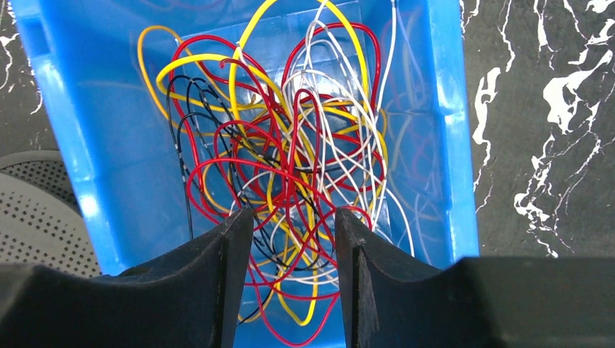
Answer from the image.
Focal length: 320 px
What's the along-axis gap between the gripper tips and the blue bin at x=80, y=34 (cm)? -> 3.9 cm
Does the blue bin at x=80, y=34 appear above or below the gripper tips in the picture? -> above
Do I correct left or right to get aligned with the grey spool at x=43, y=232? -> left
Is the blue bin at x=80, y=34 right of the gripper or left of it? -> left
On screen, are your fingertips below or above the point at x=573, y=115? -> below
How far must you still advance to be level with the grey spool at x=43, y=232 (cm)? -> 0.7 cm
